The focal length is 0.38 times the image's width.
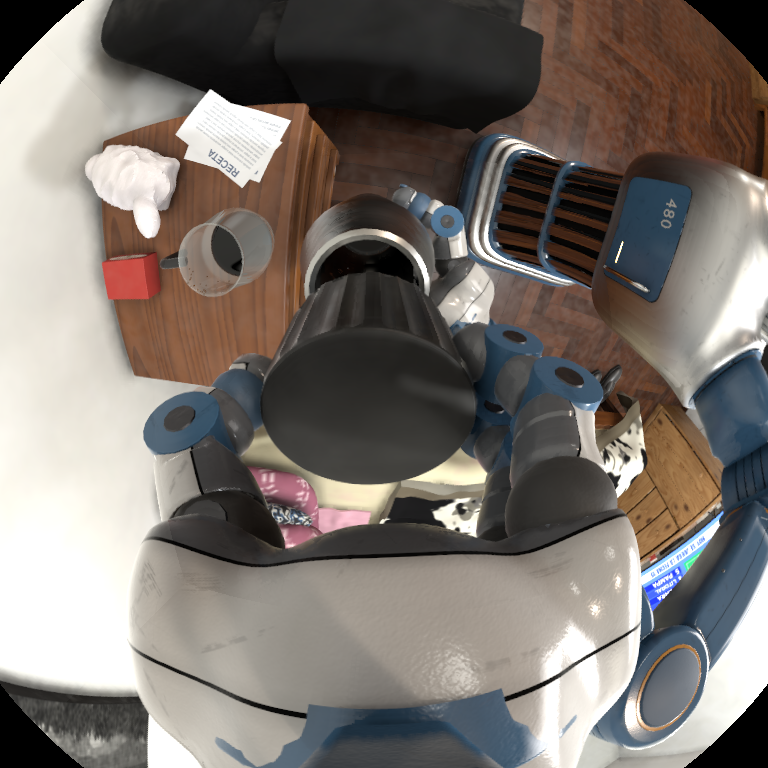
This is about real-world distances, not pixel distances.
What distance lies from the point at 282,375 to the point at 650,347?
1.483 feet

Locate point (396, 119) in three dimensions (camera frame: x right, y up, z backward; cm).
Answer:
(4.1, 86.8, -68.8)

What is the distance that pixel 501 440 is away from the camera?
9.6cm

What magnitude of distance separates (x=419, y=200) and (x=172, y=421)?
21.5cm

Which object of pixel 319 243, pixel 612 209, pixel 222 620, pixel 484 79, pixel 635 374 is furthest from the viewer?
pixel 635 374

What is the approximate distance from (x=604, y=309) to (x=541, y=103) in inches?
37.28

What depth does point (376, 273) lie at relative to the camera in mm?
107

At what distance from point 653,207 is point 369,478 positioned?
1.621ft

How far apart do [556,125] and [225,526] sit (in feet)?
4.39

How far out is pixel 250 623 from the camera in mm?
24

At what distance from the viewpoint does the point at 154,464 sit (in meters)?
0.06

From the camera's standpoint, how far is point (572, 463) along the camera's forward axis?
4.7 centimetres

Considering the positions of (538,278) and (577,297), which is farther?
(577,297)

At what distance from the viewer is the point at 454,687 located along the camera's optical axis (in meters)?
0.02

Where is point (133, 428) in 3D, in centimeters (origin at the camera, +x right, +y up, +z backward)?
(-62.4, -11.1, -54.0)

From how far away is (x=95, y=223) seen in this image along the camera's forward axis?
299 millimetres

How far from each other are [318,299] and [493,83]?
556mm

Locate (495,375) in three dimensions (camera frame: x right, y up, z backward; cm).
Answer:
(3.6, 0.3, -9.1)

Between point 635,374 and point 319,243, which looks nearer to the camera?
point 319,243

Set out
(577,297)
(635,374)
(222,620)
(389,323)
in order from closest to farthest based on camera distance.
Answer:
(222,620) → (389,323) → (577,297) → (635,374)

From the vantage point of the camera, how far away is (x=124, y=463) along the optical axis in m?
0.50

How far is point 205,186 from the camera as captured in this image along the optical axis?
1.052 ft
